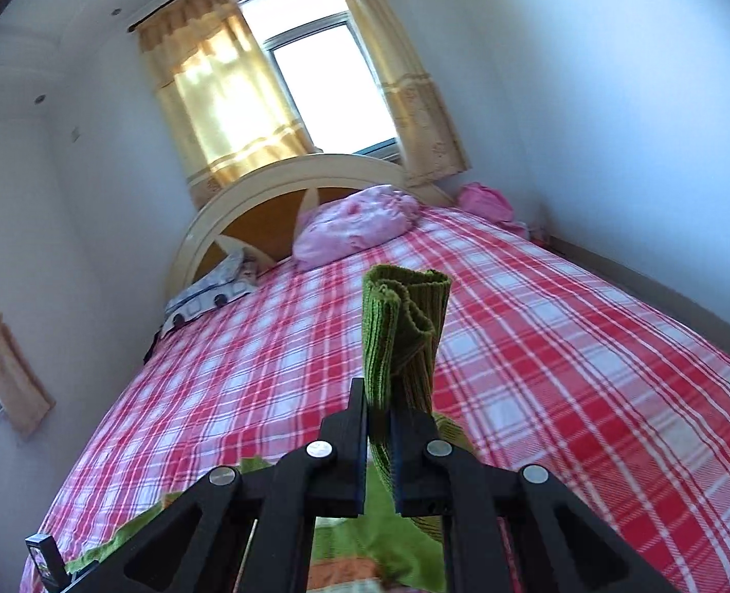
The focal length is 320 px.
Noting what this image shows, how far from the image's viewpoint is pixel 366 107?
1588 millimetres

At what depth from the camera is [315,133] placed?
1.61 m

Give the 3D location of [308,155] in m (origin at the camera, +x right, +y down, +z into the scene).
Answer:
(-0.299, -0.743, 1.533)

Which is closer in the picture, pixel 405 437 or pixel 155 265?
pixel 405 437

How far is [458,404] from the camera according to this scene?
0.41 meters

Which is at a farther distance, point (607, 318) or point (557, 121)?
point (557, 121)

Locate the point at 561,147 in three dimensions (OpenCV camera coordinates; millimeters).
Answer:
(1019, -786, 1284)

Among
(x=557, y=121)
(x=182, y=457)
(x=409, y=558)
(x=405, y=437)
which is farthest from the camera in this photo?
(x=557, y=121)

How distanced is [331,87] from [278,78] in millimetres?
314

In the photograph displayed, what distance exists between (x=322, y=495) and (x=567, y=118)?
1.71 metres

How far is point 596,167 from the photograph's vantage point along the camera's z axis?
3.598 ft

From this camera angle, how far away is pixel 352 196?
140.6 centimetres

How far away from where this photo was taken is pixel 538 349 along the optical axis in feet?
1.40

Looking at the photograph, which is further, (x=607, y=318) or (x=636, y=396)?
(x=607, y=318)

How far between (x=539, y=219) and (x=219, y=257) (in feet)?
6.58

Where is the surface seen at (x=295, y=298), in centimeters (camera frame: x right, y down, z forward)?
(-24.3, 0.6, 108.7)

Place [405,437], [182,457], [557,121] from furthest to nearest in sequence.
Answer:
[557,121]
[182,457]
[405,437]

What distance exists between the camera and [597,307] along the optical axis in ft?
1.48

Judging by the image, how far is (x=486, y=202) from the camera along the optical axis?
4.666 feet

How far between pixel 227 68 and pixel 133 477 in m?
1.90

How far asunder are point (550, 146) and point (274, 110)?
59.54 inches

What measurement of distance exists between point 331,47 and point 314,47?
0.10 meters

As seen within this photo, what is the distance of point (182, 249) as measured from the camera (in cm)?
167.0
